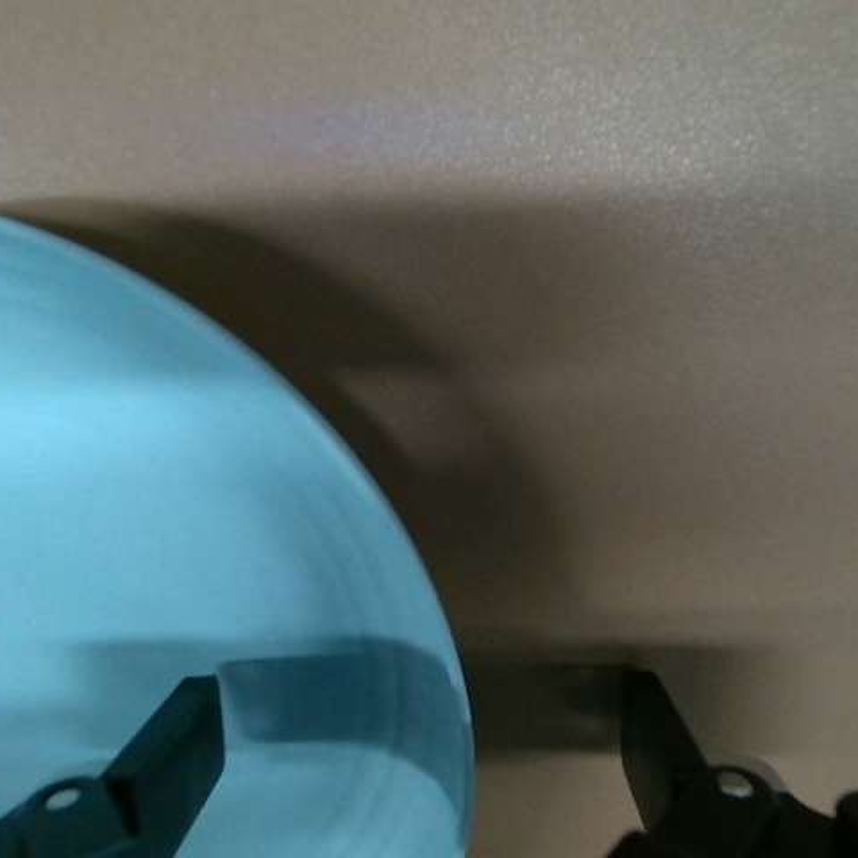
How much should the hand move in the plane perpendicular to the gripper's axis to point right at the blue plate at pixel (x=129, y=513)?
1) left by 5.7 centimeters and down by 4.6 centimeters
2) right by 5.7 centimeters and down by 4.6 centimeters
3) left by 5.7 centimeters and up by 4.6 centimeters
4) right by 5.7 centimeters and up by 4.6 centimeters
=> 3) left by 5.7 centimeters and up by 4.6 centimeters
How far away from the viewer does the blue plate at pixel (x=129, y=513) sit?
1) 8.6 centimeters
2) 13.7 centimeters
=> 2) 13.7 centimeters
